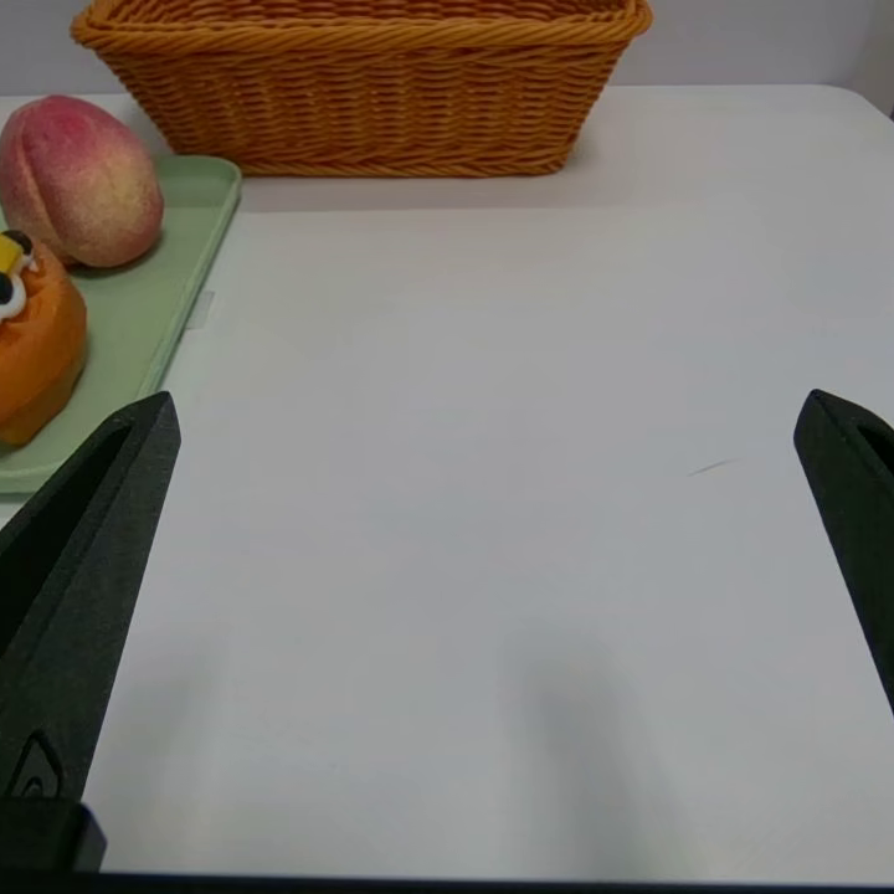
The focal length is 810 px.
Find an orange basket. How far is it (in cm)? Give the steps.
Position in the image: (312, 88)
Edges: (126, 88), (601, 88)
Apparent size = 601 − 126 = 475 px
Actual size ≈ 24.7 cm
Distance = focal length × actual size / apparent size = 810 × 24.7 / 475 = 42.1 cm
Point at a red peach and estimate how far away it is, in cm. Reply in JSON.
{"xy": [75, 169], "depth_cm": 33.8}
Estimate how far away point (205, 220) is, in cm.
42.1
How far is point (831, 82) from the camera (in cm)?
57.7
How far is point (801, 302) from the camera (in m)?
0.35
